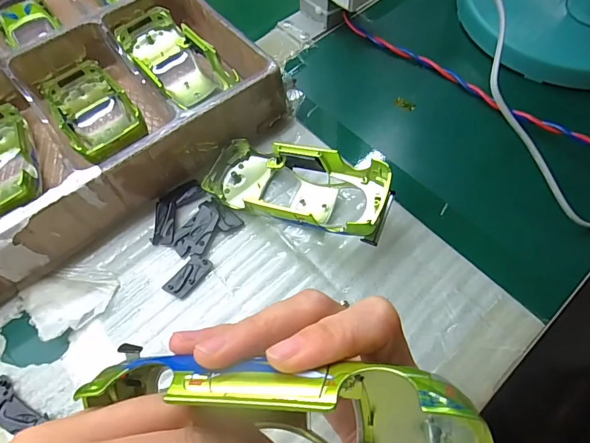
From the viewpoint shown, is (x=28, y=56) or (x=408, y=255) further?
(x=28, y=56)

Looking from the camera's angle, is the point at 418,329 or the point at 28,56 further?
the point at 28,56

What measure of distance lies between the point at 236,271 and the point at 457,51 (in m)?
0.297

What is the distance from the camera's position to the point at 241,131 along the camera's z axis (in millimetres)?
313

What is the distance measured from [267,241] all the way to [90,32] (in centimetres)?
23.7

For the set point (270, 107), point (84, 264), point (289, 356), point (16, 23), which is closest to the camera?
point (289, 356)

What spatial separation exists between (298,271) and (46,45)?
0.280 metres

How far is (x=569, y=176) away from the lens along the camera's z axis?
32.4 centimetres

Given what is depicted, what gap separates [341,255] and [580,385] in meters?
0.948

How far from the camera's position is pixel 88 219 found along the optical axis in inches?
10.60

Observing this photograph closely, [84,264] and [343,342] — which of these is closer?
[343,342]

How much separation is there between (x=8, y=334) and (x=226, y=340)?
8.55 inches

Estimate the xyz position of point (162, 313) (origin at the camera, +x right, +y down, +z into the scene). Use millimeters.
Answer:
(-89, 61, 264)

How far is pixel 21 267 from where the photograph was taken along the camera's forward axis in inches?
10.22

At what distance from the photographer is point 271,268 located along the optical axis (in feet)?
0.908

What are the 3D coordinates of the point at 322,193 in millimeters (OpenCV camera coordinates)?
(21, -21, 297)

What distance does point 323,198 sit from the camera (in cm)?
29.4

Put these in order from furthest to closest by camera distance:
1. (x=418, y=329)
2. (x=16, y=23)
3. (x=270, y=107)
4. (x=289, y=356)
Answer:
(x=16, y=23)
(x=270, y=107)
(x=418, y=329)
(x=289, y=356)

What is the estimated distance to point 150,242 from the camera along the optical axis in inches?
11.33

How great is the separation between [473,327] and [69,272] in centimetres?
27.8

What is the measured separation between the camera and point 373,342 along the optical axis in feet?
0.418

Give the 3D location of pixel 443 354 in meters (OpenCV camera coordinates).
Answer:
(0.093, 0.083, 0.247)

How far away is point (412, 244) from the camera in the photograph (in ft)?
0.917
